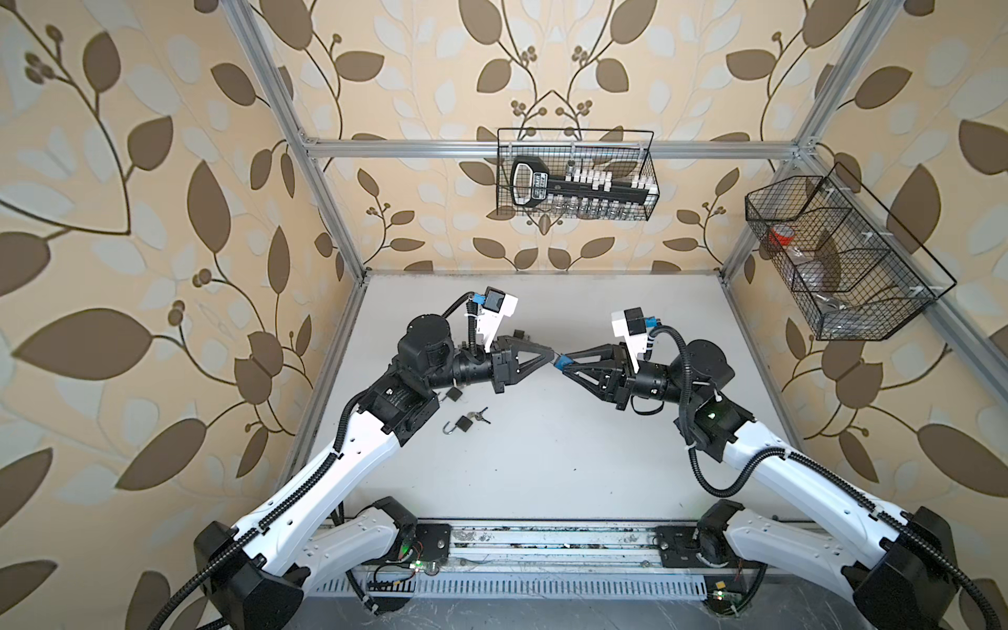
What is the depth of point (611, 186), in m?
0.830
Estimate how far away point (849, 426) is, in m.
0.811
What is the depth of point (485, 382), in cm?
57.6
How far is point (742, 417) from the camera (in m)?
0.548
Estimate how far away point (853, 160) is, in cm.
80.0
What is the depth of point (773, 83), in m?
0.839
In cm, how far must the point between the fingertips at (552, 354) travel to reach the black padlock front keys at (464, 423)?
40.9
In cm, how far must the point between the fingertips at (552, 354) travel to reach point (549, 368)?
2.2
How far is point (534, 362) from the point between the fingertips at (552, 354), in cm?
3.1
